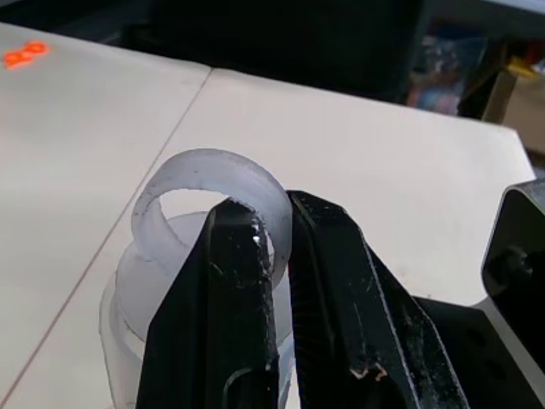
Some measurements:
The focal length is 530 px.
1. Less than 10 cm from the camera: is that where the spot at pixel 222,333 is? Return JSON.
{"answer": true}
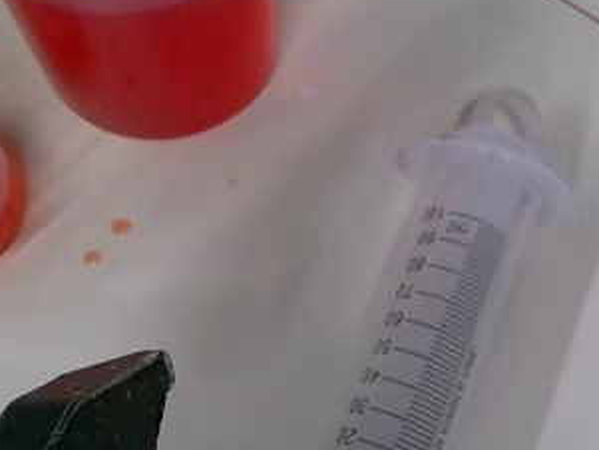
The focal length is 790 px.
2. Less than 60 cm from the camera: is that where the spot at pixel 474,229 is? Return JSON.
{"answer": true}
